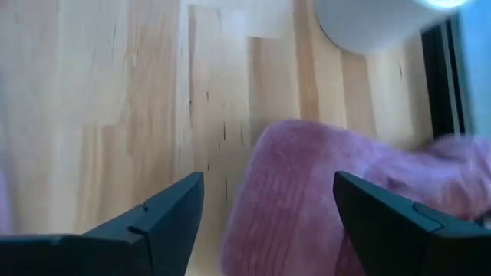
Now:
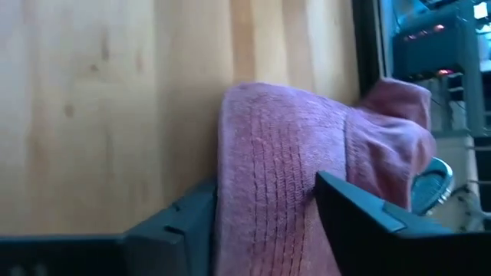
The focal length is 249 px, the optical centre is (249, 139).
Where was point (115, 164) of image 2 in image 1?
[230, 195]
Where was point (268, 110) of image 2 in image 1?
[316, 166]
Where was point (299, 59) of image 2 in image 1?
[361, 111]
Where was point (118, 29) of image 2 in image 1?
[231, 120]
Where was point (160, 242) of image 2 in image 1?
on the gripper
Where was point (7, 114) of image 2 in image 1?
[186, 171]
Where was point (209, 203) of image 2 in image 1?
on the gripper
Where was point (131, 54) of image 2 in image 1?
[238, 132]
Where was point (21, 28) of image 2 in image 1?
[191, 130]
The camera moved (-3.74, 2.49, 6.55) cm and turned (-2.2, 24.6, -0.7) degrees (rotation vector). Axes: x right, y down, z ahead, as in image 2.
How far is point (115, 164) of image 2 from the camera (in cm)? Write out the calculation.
In image 1: (230, 195)
Lens distortion: small
With the camera's turn undone = (230, 195) rotated by (2.2, -24.6, 0.7) degrees = (111, 191)
Shift in y = 191 − 164 = 27 px
Pixels from centre = 191 − 139 = 52 px
Depth = (focal length × move down − pixels from centre × move ahead) ÷ shift = (249 × 2.49 − 52 × 6.55) ÷ 27 = (620.01 − 340.6) ÷ 27 = 279.41 ÷ 27 = 10.3 cm
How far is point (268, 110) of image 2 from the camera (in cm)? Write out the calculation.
In image 1: (316, 166)
Lens distortion: small
With the camera's turn undone = (316, 166) rotated by (2.2, -24.6, 0.7) degrees = (207, 156)
Shift in x = 207 − 268 = -61 px
Pixels from centre = 207 − 249 = -42 px
Depth = (focal length × move right − pixels from centre × move ahead) ÷ shift = (249 × (-3.74) − (-42) × 6.55) ÷ (-61) = (-931.26 − (-275.1)) ÷ (-61) = -656.16 ÷ (-61) = 10.8 cm
